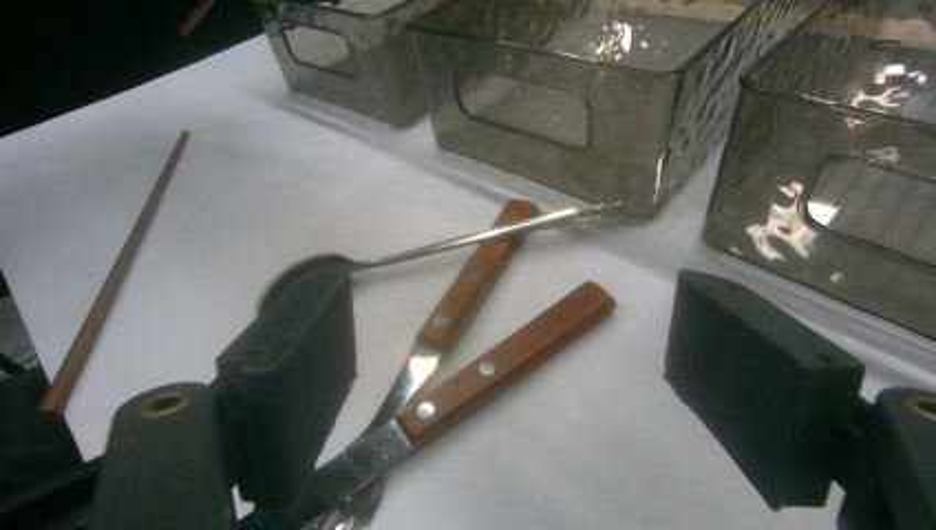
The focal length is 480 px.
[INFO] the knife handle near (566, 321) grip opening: 1.4 cm
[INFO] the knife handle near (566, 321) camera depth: 19.0 cm
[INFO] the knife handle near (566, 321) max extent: 9.6 cm
